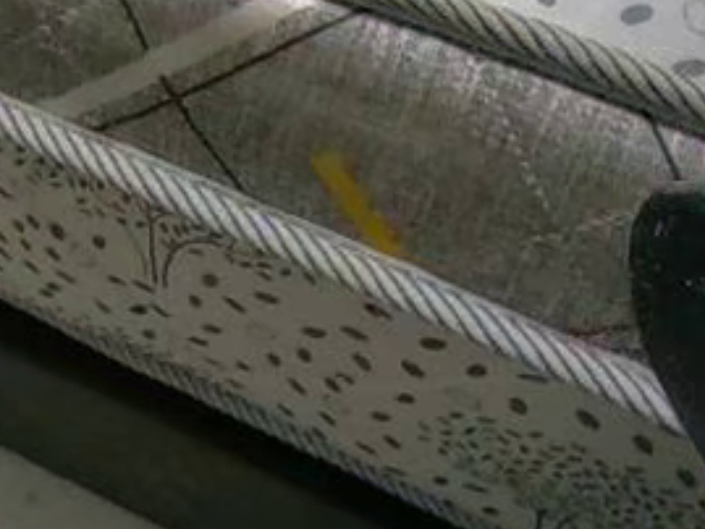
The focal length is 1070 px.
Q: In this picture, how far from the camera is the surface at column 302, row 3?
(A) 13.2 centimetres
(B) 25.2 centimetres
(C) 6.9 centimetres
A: B
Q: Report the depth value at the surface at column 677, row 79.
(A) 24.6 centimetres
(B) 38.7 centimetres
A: A
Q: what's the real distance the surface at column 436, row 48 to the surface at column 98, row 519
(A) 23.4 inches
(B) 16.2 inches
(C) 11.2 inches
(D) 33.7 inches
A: B
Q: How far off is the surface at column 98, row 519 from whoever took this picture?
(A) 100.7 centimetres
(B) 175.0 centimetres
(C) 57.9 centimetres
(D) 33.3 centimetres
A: C
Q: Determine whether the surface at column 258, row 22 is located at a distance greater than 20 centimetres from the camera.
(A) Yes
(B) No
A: A
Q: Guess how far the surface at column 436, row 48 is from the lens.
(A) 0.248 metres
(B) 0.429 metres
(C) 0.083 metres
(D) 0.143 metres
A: A
